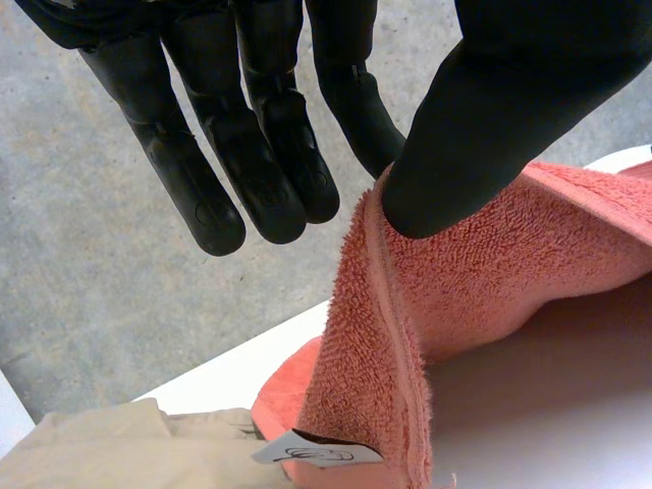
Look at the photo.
What's the depth to the surface at (611,164)?
Around 31.4 inches.
Please report the distance between the lens and the surface at (151,224).
Around 24.4 inches.
how far is the surface at (125,438) from the surface at (611,164) in real life
Around 36.8 inches.
What distance separates the surface at (141,180) from the camera?
Around 24.0 inches.
Tell me the distance from the viewpoint to the surface at (125,438).
Around 12.7 inches.
What's the as-the-crow-flies distance from the surface at (249,295) to the surface at (271,266)?
Around 2.4 inches.
